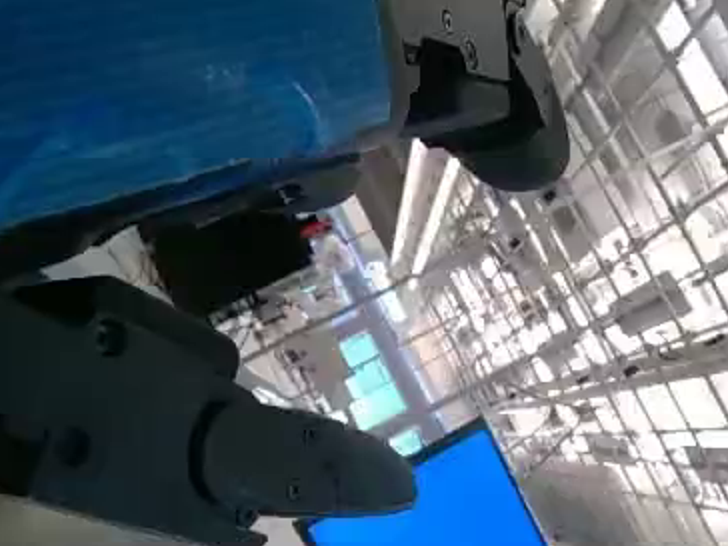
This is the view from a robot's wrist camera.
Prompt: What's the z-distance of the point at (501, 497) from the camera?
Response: 46.3 in

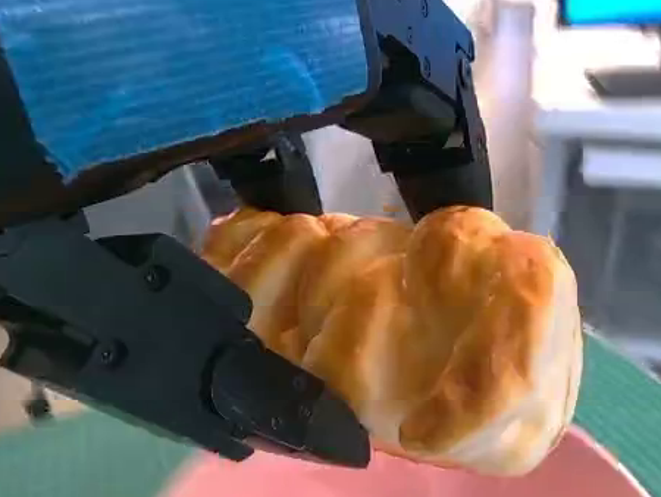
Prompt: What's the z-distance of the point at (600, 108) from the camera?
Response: 34.8 in

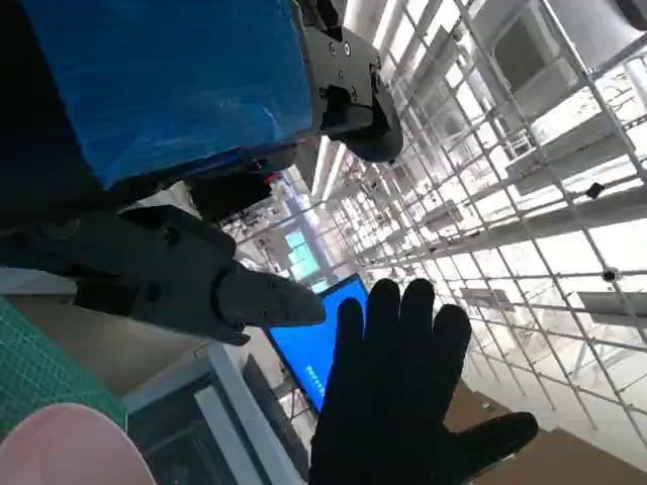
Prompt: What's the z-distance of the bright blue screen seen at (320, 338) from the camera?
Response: 46.6 in

